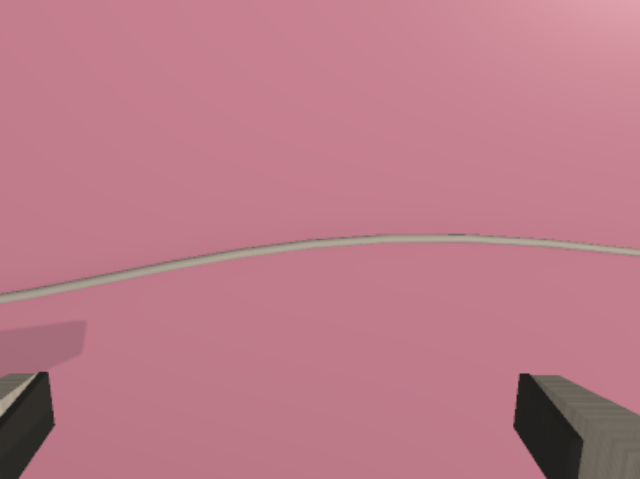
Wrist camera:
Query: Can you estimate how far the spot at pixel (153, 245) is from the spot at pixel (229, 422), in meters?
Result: 0.09
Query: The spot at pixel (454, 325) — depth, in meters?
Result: 0.26
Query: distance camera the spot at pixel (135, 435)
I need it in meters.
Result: 0.23
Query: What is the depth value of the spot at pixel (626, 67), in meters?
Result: 0.22
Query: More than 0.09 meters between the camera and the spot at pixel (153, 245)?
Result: yes
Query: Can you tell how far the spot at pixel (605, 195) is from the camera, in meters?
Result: 0.25
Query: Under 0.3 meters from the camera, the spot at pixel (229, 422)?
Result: yes
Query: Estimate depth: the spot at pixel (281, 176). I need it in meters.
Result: 0.20
